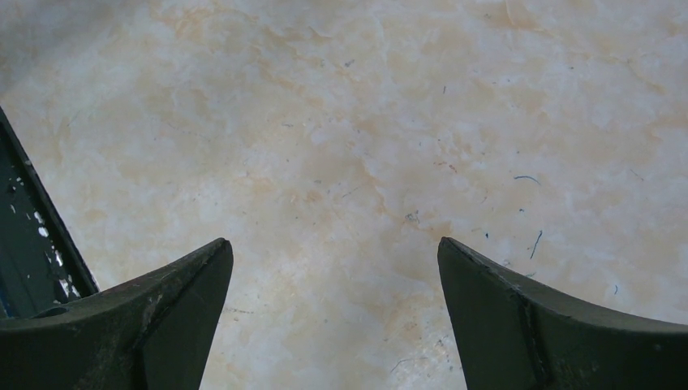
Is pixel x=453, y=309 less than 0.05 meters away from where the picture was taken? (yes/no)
No.
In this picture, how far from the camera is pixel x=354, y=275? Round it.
0.29 meters.
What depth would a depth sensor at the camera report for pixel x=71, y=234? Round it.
0.33 meters.
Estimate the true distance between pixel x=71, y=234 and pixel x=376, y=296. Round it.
0.29 meters.
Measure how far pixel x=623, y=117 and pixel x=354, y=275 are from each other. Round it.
0.26 meters.
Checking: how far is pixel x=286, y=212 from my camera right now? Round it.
0.31 meters.
